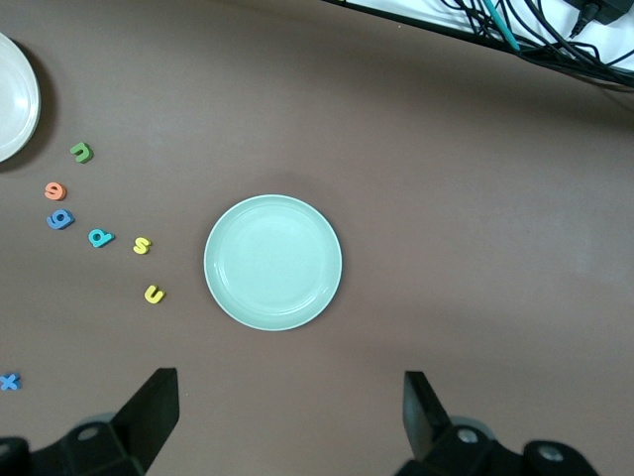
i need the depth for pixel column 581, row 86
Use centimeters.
Roughly 55.8 cm.
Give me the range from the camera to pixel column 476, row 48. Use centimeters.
Roughly 55.3 cm.
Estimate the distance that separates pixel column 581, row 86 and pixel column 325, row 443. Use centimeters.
Roughly 66.4 cm.
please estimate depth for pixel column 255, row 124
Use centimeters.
Roughly 56.0 cm.
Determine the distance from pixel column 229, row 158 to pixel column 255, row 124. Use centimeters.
Roughly 6.2 cm.
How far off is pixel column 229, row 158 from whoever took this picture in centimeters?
Roughly 56.4 cm.
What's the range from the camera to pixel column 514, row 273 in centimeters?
Roughly 58.0 cm.
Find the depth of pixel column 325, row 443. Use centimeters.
Roughly 60.1 cm.
